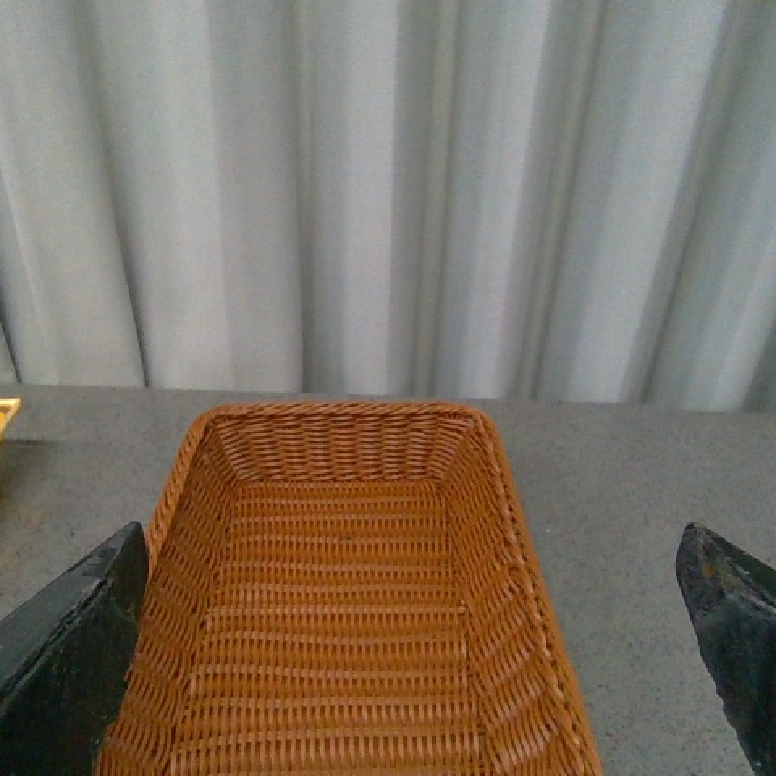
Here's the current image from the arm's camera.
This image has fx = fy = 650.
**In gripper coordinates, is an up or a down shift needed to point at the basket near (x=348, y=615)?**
down

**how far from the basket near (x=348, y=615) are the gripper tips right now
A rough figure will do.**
0.34 m

